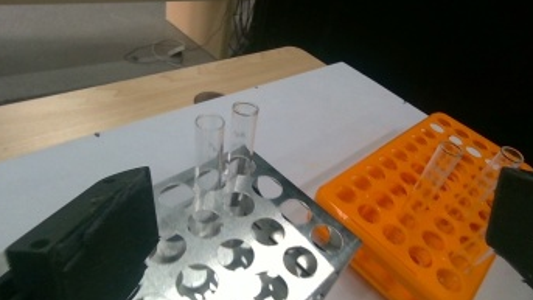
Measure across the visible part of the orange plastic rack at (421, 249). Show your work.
Physical size ≈ 14.2 cm
Opposite edges: (384, 144), (478, 287)
Size in pixels = √((478 - 384)² + (287 - 144)²) = 171 px
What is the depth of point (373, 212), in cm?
25.3
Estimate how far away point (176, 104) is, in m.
0.399
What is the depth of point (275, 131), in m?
0.375
